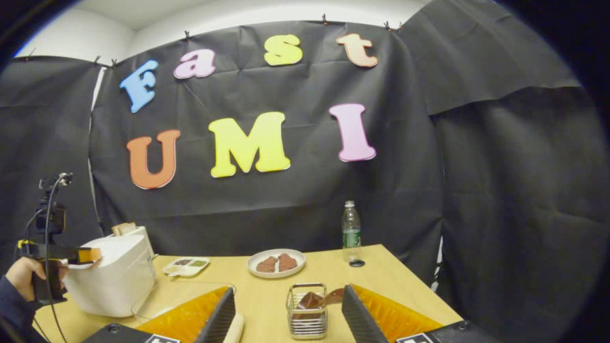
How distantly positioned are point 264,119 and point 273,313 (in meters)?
0.852

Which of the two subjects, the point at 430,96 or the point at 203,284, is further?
the point at 430,96

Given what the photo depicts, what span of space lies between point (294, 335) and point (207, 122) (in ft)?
3.233

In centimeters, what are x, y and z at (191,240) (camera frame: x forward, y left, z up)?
(88.3, 52.7, -35.1)

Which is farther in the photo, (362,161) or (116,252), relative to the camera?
(362,161)

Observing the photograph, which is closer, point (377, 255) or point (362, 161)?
point (377, 255)

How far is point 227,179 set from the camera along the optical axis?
3.036 feet

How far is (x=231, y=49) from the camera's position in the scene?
0.991 meters

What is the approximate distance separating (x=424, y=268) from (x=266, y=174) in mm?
977

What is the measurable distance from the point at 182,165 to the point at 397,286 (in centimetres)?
100.6

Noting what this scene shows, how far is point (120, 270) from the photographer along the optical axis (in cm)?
32.2

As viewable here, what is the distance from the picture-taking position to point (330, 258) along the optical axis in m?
0.740

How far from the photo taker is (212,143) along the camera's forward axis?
0.939 m

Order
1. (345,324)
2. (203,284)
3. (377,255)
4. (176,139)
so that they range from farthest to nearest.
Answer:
(176,139)
(377,255)
(203,284)
(345,324)

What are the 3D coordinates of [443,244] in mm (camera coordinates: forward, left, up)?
(921, -727, -389)

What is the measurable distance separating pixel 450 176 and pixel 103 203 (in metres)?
1.743

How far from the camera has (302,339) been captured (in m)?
0.303

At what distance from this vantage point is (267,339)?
303mm

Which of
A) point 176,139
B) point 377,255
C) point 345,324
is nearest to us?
point 345,324

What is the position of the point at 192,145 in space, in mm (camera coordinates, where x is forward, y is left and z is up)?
(930, 511, 153)

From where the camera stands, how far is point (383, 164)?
37.61 inches

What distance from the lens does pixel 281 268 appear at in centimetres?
64.6

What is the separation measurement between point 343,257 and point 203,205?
642 mm
